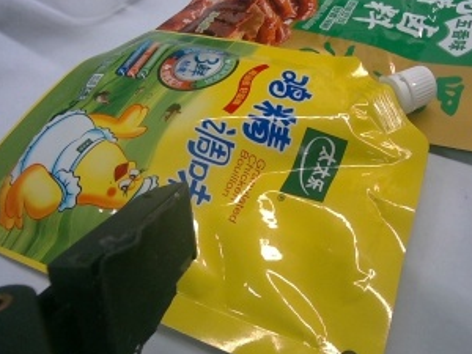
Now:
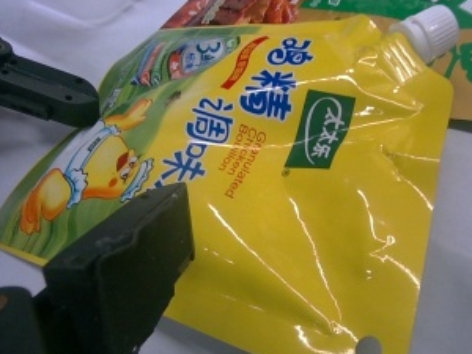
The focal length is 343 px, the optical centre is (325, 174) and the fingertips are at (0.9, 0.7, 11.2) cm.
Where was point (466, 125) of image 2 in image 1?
[438, 149]
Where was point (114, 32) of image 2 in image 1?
[104, 31]
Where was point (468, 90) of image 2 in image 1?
[441, 119]
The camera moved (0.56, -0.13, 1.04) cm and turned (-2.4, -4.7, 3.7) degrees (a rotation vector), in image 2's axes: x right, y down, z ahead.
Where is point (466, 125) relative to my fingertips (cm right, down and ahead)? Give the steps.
Same point in image 1: (438, 149)
Lens distortion: small
With the camera's turn undone = (438, 149) rotated by (2.4, 4.7, -3.7) degrees = (468, 125)
Shift in x = 468 - 466 = 2 px, too small to triangulate
Estimated depth: about 15.2 cm
Right of the camera = (x - centre x) * depth / focal length = (466 - 325) * 15.2 / 343 = 6.2 cm
Down from the camera = (y - centre y) * depth / focal length = (125 - 174) * 15.2 / 343 = -2.2 cm
Offset = (right, down, depth) - fingertips = (6.2, -2.2, 15.2) - (0.9, 0.7, 11.2) = (5.3, -2.9, 4.0) cm
Would closing now pinch that exact spot? no
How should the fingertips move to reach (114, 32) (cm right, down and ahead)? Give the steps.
Same point in image 1: (104, 31)
Lens distortion: small
With the camera's turn undone = (104, 31) rotated by (2.4, 4.7, -3.7) degrees = (130, 35)
Shift in x = 130 - 114 = 16 px
Pixels from centre = 130 - 325 = -195 px
Depth = (focal length * move right - pixels from centre * move ahead) / shift = (343 * 0.56 - (-195) * 1.04) / 16 = (192.08 - (-202.8)) / 16 = 394.88 / 16 = 24.7 cm
Right of the camera: about -15.4 cm
Down from the camera: about -10.3 cm
Offset = (right, down, depth) - fingertips = (-15.4, -10.3, 24.7) - (0.9, 0.7, 11.2) = (-16.3, -11.0, 13.5) cm
Would closing now pinch that exact spot? no
